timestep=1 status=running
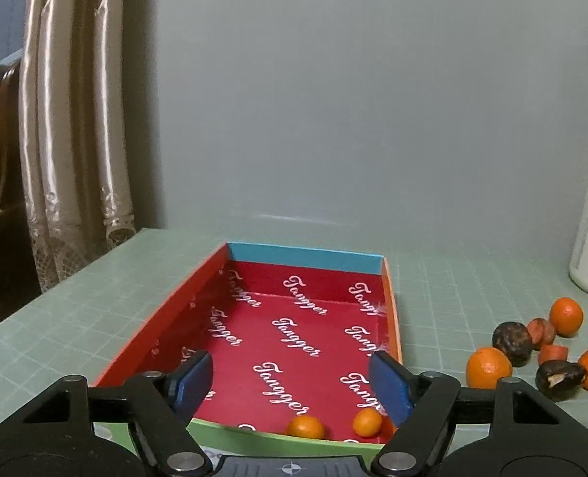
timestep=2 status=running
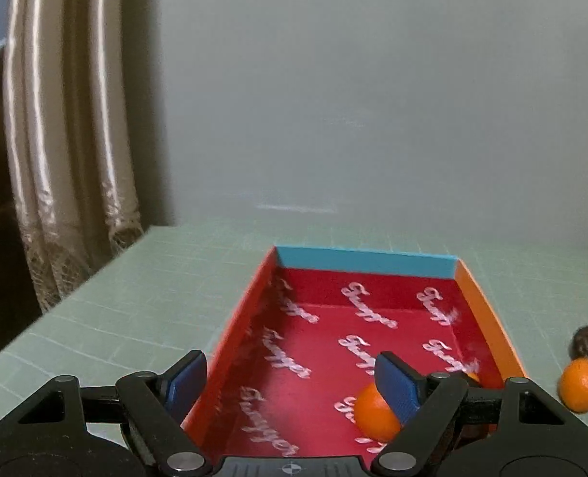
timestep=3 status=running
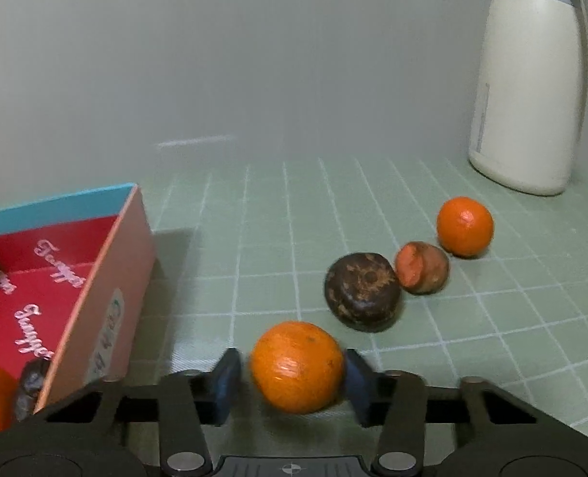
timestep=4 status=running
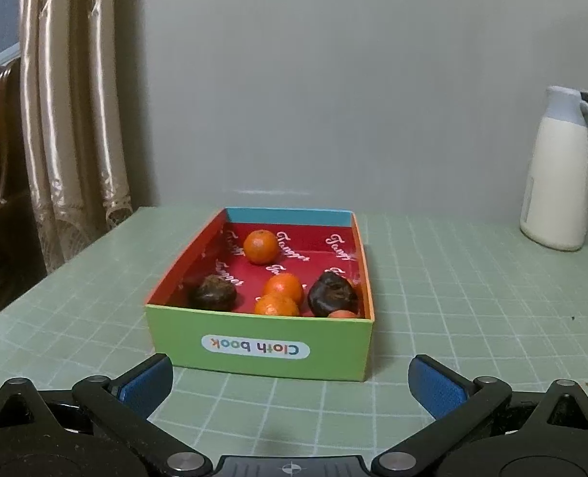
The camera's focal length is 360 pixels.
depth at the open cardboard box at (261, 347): 9.6 in
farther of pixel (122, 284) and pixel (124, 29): pixel (124, 29)
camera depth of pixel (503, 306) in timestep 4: 13.3 in
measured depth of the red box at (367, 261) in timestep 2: 11.9 in
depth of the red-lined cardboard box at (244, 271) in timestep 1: 14.9 in
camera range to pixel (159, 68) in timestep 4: 24.7 in
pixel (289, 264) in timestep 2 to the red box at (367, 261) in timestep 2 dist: 2.6 in
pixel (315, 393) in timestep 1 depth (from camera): 9.6 in
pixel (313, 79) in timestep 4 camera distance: 23.3 in
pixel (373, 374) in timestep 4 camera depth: 10.2 in
